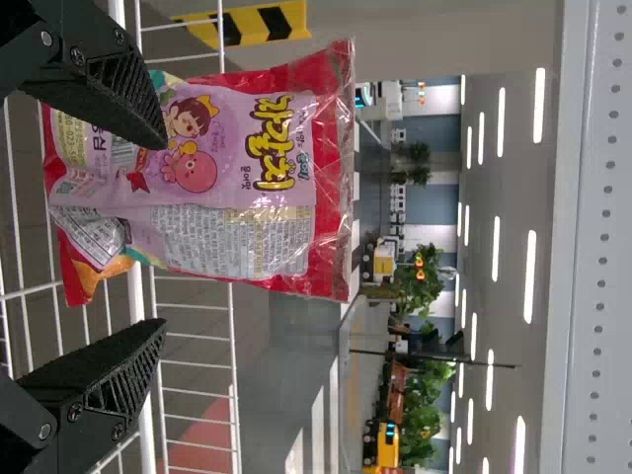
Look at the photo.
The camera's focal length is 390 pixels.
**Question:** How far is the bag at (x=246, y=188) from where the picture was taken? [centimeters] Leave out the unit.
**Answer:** 24.2

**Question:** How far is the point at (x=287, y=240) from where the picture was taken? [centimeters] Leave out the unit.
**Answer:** 26.2

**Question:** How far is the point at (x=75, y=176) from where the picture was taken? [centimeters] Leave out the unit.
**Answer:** 25.8

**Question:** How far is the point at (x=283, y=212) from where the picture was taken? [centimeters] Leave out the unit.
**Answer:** 25.2

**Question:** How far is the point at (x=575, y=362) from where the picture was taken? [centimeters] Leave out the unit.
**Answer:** 27.1

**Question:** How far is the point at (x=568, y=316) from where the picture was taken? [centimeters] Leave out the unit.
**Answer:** 26.9

